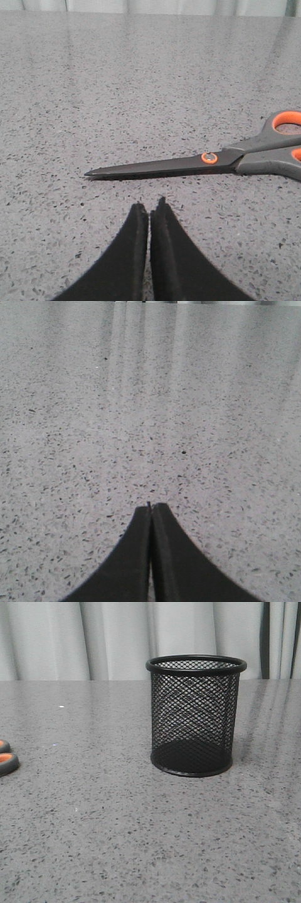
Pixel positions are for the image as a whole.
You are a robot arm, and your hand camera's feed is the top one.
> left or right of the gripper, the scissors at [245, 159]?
right
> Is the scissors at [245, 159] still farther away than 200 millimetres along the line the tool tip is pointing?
no
